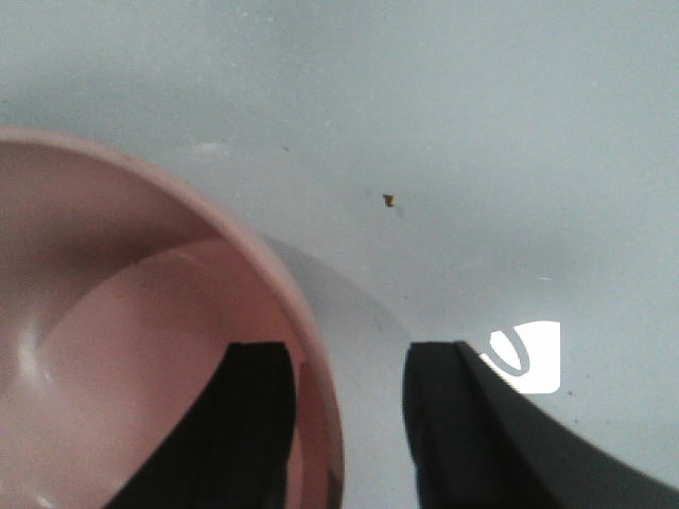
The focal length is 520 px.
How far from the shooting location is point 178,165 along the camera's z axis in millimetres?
165

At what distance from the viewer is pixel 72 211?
0.471ft

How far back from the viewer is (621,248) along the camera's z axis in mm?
157

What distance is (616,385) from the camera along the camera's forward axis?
0.536 feet

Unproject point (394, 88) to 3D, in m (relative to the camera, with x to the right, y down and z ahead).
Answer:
(0.017, -0.045, 0.155)

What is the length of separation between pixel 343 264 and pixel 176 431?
0.291 ft

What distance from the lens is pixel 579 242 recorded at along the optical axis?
15.8cm

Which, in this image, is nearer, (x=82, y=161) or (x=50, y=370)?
(x=82, y=161)

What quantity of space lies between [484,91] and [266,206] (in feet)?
0.241

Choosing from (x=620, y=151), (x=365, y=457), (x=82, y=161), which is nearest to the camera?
(x=82, y=161)

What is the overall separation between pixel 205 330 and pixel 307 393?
0.129 ft

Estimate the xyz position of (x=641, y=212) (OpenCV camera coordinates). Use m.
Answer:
(0.089, -0.009, 0.154)

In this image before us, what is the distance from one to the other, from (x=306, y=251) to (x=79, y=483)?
0.104 metres

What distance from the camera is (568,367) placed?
164 millimetres

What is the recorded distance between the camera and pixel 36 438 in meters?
0.168

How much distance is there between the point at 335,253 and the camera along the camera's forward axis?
6.48 inches

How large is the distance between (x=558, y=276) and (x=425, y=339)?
0.147 ft

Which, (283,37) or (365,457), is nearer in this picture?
(283,37)

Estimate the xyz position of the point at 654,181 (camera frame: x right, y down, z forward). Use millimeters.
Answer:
(92, -17, 153)

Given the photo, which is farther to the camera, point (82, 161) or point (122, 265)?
point (122, 265)

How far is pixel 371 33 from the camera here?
6.02 inches

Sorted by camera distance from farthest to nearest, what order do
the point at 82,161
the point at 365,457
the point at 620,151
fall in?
the point at 365,457 > the point at 620,151 > the point at 82,161

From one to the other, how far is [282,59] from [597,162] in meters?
0.097
